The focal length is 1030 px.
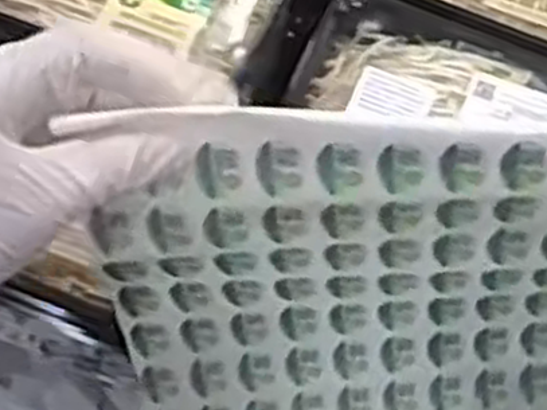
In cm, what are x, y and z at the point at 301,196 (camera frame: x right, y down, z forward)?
(1.0, -0.3, 36.4)

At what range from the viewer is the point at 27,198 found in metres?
0.334

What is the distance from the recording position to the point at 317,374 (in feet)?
1.524

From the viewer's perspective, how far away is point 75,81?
34.1 centimetres

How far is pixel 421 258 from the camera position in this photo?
402mm

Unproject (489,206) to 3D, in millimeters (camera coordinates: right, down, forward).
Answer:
(79, 1, 369)

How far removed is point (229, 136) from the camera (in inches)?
13.83

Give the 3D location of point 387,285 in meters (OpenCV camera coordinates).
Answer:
(0.047, 0.033, 0.422)

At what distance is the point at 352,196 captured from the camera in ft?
1.189

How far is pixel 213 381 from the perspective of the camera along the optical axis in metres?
0.463

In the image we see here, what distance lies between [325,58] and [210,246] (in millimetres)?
221

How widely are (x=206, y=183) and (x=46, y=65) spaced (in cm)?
6.8

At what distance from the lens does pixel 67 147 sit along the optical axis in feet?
1.113

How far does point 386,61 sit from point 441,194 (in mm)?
217

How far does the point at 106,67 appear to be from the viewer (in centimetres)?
34.2
